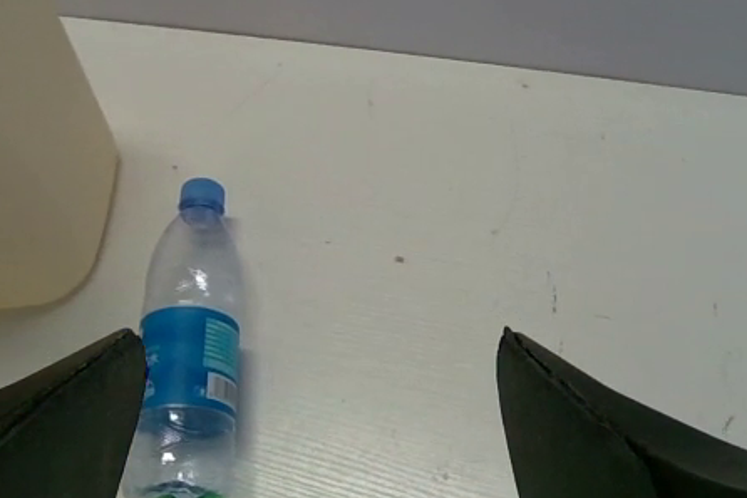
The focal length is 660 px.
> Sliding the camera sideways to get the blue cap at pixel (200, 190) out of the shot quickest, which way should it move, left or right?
right
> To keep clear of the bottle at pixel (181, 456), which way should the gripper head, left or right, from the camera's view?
right
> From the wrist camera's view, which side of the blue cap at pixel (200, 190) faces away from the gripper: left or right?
left
